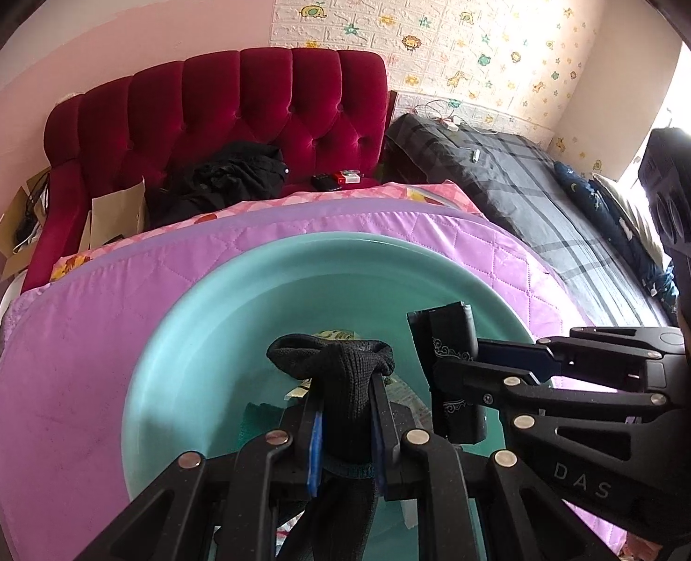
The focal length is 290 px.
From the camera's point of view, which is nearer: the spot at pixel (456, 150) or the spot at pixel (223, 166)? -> The spot at pixel (223, 166).
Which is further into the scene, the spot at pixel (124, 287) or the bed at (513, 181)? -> The bed at (513, 181).
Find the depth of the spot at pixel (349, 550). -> 76mm.
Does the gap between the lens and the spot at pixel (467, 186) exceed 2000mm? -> No.
